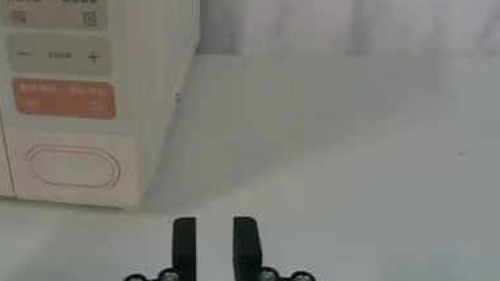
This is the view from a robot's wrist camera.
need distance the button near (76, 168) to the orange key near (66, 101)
Around 0.048 metres.
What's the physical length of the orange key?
Around 0.058 metres.
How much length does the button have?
Around 0.057 metres.
